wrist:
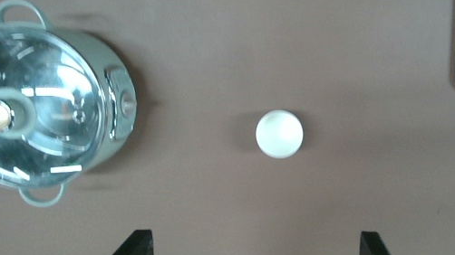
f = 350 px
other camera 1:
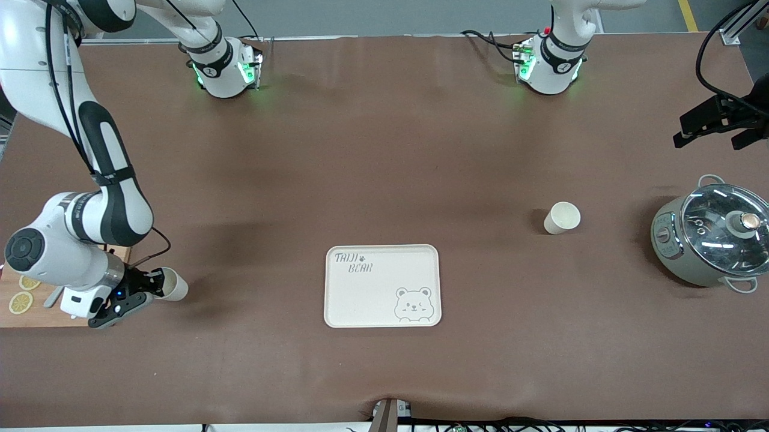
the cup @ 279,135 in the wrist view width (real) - 8.1 centimetres.
